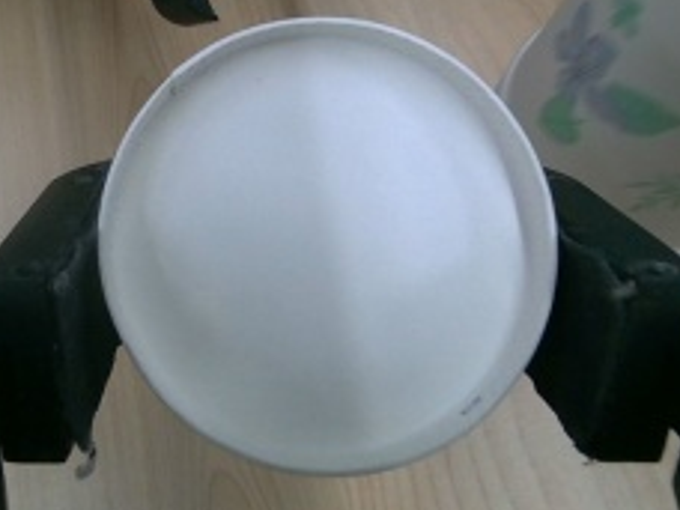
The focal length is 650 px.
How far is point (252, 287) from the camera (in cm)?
7.9
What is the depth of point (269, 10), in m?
0.308
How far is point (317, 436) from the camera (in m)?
0.075
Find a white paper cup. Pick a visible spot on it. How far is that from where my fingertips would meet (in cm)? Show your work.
Where the fingertips would meet: at (306, 210), depth ≈ 11.2 cm
White paper cup: at (329, 219), depth ≈ 8.0 cm
Ahead = object depth - fingertip depth = 8.0 - 11.2 = -3.2 cm
Right of the fingertips ≈ 0.0 cm
Down from the fingertips ≈ -0.1 cm
Distance = √(ahead² + right² + down²) = √((-3.2)² + 0.0² + (-0.1)²) = 3.2 cm
